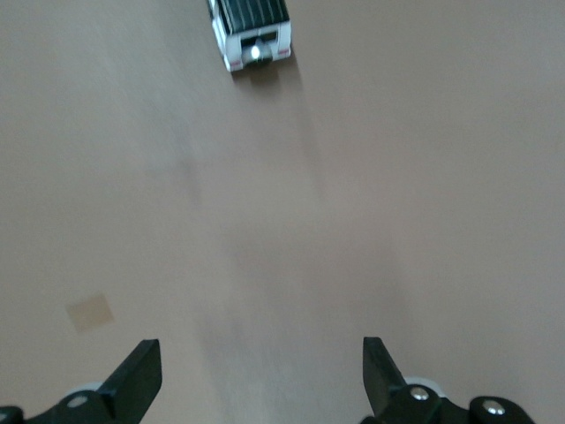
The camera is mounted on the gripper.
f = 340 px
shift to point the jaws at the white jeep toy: Left: 11 mm / up: 178 mm.
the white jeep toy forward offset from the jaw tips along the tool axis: 73 mm.
